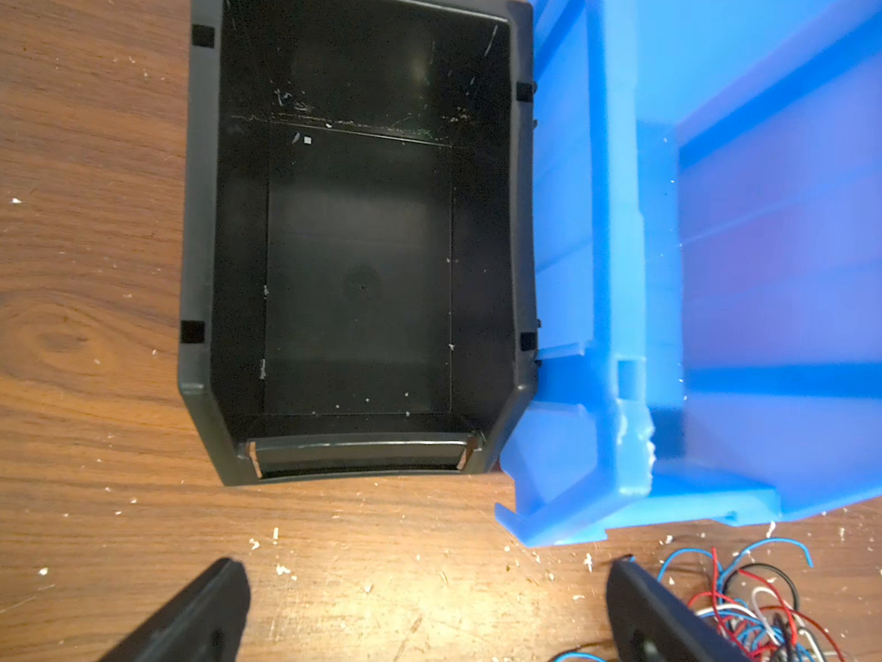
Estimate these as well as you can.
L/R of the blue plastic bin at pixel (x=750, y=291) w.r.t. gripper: right
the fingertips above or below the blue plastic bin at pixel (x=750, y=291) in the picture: below
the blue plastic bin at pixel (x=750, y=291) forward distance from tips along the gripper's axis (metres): 0.137
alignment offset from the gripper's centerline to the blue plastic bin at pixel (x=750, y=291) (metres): right 0.179, up 0.023
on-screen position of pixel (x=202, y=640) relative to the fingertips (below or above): below
